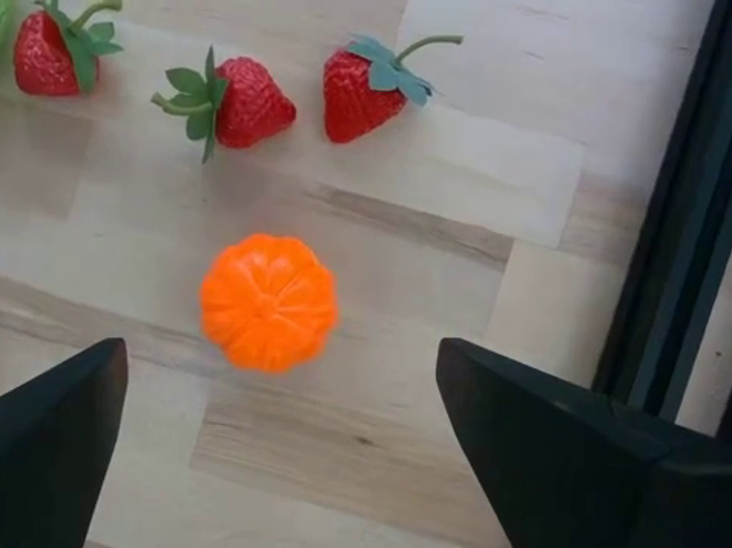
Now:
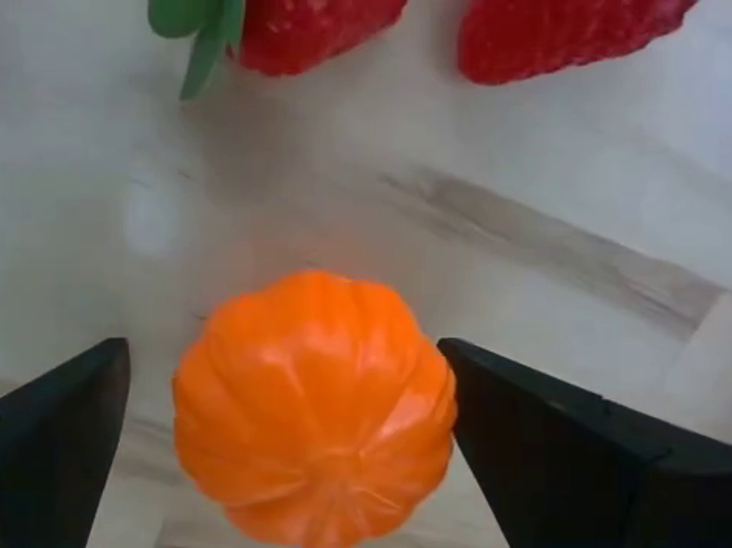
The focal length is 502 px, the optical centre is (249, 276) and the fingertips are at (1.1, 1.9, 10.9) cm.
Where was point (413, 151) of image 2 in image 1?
[316, 178]
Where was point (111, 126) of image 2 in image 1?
[171, 181]
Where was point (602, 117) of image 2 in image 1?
[408, 151]
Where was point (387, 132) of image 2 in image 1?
[302, 171]
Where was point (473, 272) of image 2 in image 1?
[361, 239]
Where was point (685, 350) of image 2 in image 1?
[503, 278]
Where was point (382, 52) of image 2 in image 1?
[294, 136]
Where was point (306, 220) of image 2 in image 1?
[267, 218]
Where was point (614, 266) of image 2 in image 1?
[441, 229]
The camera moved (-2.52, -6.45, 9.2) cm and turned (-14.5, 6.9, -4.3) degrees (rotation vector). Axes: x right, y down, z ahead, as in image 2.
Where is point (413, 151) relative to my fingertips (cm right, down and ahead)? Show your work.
Match in image 1: (316, 178)
Lens distortion: small
Without the rotation = (316, 178) rotated by (14.5, -6.9, 4.3) degrees = (271, 41)
Shift in x = 271 - 413 = -142 px
Pixels from centre = 271 - 249 = 22 px
Depth = (focal length · move right - pixels from centre · move ahead) / shift = (502 · (-2.52) - 22 · 9.2) / (-142) = (-1265.04 - 202.4) / (-142) = -1467.44 / (-142) = 10.3 cm
Right of the camera = (x - centre x) · depth / focal length = (413 - 249) · 10.3 / 502 = 3.4 cm
Down from the camera = (y - centre y) · depth / focal length = (151 - 276) · 10.3 / 502 = -2.6 cm
Offset = (right, down, depth) - fingertips = (3.4, -2.6, 10.3) - (1.1, 1.9, 10.9) = (2.3, -4.5, -0.6) cm
Between the fingers? no
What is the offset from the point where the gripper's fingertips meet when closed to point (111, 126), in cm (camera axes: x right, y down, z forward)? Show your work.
Match in image 1: (171, 181)
Lens distortion: small
Without the rotation = (171, 181) rotated by (14.5, -6.9, 4.3) degrees = (111, 26)
Shift in y = 26 - 126 = -100 px
Pixels from centre = 26 - 276 = -250 px
Depth = (focal length · move down - pixels from centre · move ahead) / shift = (502 · (-6.45) - (-250) · 9.2) / (-100) = (-3237.9 - (-2300)) / (-100) = -937.9 / (-100) = 9.4 cm
Right of the camera = (x - centre x) · depth / focal length = (111 - 249) · 9.4 / 502 = -2.6 cm
Down from the camera = (y - centre y) · depth / focal length = (126 - 276) · 9.4 / 502 = -2.8 cm
Offset = (right, down, depth) - fingertips = (-2.6, -2.8, 9.4) - (1.1, 1.9, 10.9) = (-3.7, -4.7, -1.5) cm
Between the fingers? no
